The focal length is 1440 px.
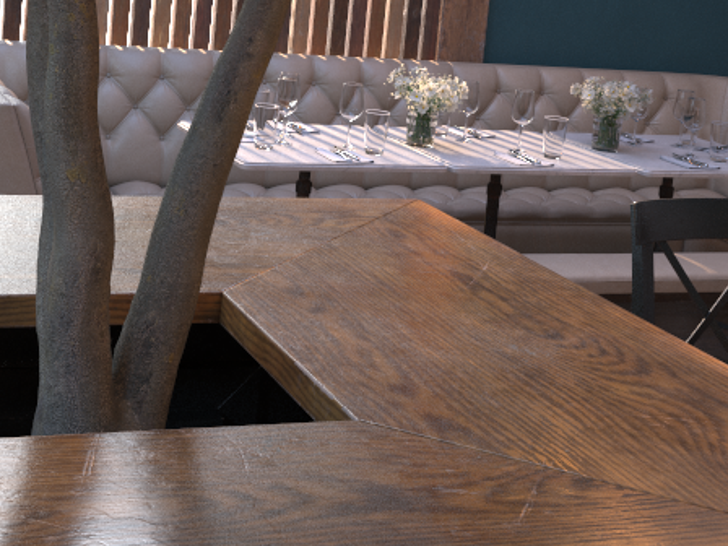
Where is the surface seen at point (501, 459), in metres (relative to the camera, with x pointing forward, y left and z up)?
(1.67, -0.15, -0.20)

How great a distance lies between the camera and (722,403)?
193cm

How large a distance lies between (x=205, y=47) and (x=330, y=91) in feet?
1.99

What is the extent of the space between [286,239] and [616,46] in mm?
5176

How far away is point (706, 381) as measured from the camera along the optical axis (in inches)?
79.5

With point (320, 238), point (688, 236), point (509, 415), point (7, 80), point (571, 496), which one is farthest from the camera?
point (7, 80)

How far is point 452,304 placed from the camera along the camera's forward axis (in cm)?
225

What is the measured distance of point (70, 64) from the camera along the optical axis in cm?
163

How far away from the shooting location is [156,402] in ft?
6.09

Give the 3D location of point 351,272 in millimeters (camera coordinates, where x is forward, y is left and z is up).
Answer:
(2373, 20, 3)

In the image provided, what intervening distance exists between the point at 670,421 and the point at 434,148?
3.76m

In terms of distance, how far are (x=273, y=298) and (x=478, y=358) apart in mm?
346

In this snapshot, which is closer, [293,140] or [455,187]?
[293,140]

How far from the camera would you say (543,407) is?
6.06 feet

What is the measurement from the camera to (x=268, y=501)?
1489mm

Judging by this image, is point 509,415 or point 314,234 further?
point 314,234

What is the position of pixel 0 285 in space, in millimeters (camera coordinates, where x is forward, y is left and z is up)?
(2097, 527, -18)

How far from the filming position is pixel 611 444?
1748 millimetres

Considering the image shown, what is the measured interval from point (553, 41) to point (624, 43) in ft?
1.39

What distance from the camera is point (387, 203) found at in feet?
9.55

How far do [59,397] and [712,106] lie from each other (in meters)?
6.08

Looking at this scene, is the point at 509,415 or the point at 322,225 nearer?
the point at 509,415

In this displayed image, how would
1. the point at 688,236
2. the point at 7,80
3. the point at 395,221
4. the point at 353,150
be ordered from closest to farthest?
1. the point at 395,221
2. the point at 688,236
3. the point at 353,150
4. the point at 7,80
